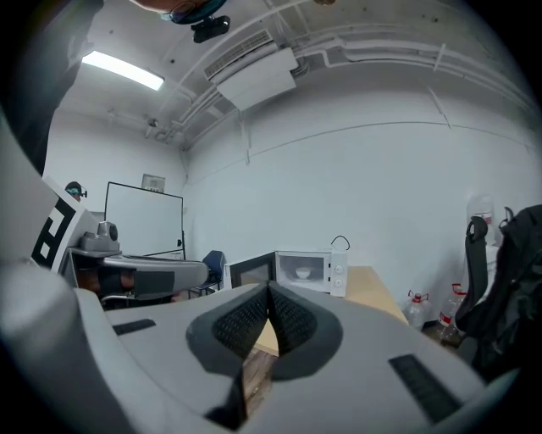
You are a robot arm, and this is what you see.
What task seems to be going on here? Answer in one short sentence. A gripper seems to be putting a bowl into a microwave or taking it out.
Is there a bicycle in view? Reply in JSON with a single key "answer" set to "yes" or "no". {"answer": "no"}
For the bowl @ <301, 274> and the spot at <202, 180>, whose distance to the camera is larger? The spot at <202, 180>
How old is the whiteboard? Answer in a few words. The photo can't show that.
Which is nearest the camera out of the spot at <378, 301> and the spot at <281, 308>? The spot at <281, 308>
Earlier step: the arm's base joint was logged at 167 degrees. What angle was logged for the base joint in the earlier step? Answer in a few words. 167 degrees
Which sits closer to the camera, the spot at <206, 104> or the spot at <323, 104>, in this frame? The spot at <323, 104>
